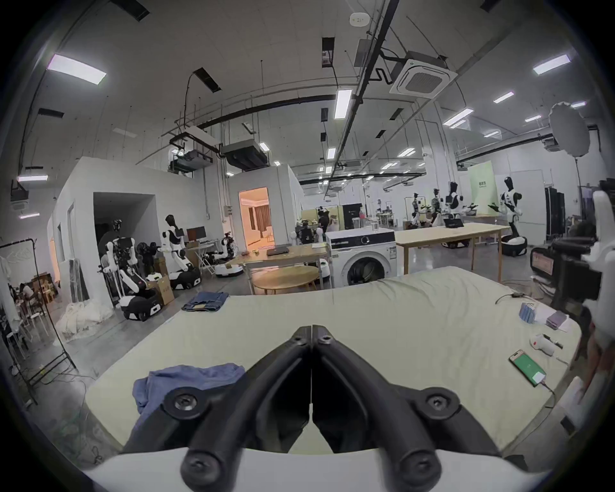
is the spot at pixel (x=446, y=322) closer than 3.8 feet to the camera Yes
I'd like to know the distance between the shirt at (x=185, y=377) and the spot at pixel (x=190, y=264). A rough figure will do. 12 feet
What depth would a depth sensor at the camera report for the spot at pixel (x=190, y=264)? A rough figure will do. 11 feet
What distance separates the spot at pixel (x=458, y=197) from the camera? A rough figure will do. 10 feet
I need the depth offset of the spot at pixel (x=242, y=336) relative to the shirt at (x=185, y=377), please. A rough figure will do. 1 foot
Is the spot at pixel (x=274, y=187) located more distant from the camera compared to the spot at pixel (x=183, y=177)? Yes
So how far away from us is the spot at pixel (x=348, y=282) in this picture? A rough figure will do. 5 feet
How far is it from the spot at pixel (x=242, y=336) over to the spot at pixel (x=274, y=187)? A rough figure will do. 20 feet
